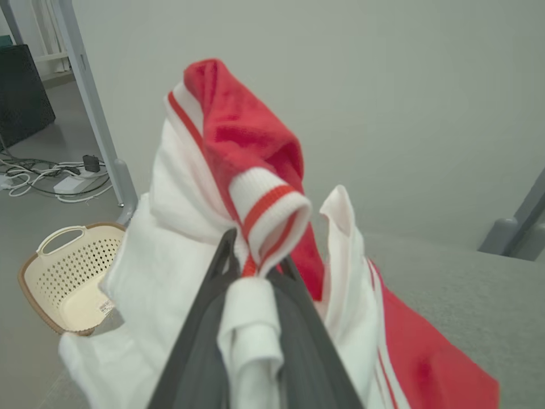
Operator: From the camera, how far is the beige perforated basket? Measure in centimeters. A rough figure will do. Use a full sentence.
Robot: Along the camera's viewing axis, the beige perforated basket is 65 cm out.
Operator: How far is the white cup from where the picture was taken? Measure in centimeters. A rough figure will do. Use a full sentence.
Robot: I can't tell, because I don't see any white cup.
